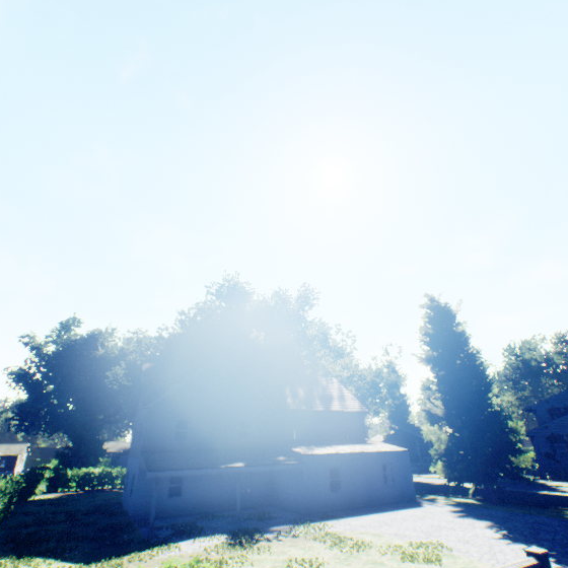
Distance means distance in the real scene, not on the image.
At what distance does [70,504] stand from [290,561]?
2627 centimetres

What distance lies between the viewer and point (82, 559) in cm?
1313

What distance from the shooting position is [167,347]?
1645 inches

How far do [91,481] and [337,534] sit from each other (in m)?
38.8

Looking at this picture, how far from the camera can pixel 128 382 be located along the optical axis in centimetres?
5010

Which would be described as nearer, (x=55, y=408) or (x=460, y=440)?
(x=460, y=440)

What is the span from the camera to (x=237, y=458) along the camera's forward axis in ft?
71.6

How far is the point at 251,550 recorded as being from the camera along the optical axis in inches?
536

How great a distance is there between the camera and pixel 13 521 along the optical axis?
21.3 metres

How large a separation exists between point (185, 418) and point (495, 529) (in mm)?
20100

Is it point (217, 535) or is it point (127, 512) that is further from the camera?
point (127, 512)

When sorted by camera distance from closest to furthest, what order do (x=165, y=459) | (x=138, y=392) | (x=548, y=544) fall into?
(x=548, y=544) < (x=165, y=459) < (x=138, y=392)

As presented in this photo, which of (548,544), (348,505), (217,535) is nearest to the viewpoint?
(548,544)

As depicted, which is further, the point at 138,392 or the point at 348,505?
the point at 138,392

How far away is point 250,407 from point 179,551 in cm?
1363

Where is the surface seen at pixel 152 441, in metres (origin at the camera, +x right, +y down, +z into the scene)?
(-9.39, 11.50, 23.04)

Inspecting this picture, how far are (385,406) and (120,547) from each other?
106ft

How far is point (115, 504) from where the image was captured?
26873 mm

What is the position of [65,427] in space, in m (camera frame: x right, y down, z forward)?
(-39.62, 26.56, 58.49)

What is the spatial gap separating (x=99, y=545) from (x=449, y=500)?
23.2 metres

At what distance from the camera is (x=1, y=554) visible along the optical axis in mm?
14184

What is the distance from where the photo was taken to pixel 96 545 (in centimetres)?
1513

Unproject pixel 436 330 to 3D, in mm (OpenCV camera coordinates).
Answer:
(13076, 4209, 27681)
